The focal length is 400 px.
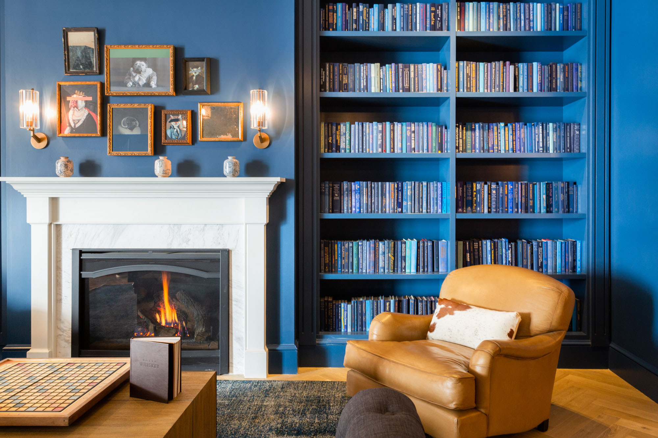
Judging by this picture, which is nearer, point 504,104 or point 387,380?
point 387,380

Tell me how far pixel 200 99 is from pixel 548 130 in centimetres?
245

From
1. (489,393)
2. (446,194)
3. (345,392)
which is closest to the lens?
(489,393)

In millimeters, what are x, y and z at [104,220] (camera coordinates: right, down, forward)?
(-1487, 13, 2625)

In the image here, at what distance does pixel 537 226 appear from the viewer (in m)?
3.12

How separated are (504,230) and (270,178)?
191 centimetres

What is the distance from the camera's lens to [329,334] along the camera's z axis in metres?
2.83

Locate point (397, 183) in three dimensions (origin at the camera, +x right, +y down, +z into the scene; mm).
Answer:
(489, -255, 2846)

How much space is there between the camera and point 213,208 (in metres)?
2.62

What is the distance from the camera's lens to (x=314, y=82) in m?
2.76

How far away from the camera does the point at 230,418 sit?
204 cm

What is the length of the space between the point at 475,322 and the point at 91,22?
304 cm

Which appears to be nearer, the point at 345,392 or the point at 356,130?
the point at 345,392

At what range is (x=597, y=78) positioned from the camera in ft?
9.01

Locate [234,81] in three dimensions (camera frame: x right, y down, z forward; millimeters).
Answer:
(-637, -927, 2674)

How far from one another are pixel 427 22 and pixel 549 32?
0.83m

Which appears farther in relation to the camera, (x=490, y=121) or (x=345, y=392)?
(x=490, y=121)

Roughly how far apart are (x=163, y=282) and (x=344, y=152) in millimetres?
1542

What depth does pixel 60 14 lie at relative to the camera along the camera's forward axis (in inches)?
104

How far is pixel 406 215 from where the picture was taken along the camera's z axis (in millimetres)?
2793

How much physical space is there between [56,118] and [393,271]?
2550mm

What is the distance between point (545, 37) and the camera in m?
2.80

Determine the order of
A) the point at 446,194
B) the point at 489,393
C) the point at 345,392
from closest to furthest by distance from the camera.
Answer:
the point at 489,393, the point at 345,392, the point at 446,194
